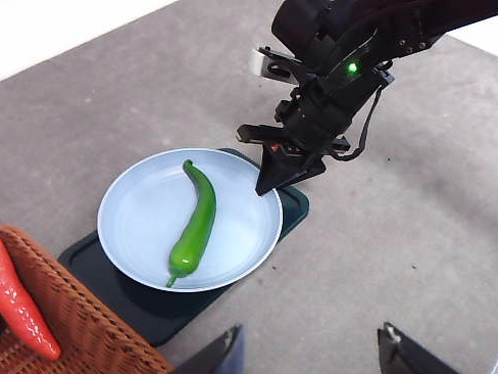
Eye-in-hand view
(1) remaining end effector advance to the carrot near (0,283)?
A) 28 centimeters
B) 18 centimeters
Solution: A)
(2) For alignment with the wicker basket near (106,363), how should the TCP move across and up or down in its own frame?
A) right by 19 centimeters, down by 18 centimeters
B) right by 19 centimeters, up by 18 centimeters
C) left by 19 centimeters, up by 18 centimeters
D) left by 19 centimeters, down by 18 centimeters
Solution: D)
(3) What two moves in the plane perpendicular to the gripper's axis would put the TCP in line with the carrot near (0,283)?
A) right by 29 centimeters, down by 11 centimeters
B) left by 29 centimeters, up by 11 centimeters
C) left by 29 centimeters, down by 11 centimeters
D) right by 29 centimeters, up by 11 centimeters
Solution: C)
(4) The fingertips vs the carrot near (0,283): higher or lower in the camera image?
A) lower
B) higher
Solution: A)
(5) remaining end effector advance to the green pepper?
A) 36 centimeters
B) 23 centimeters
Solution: A)
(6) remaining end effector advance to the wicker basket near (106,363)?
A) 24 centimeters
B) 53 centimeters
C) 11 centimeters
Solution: A)
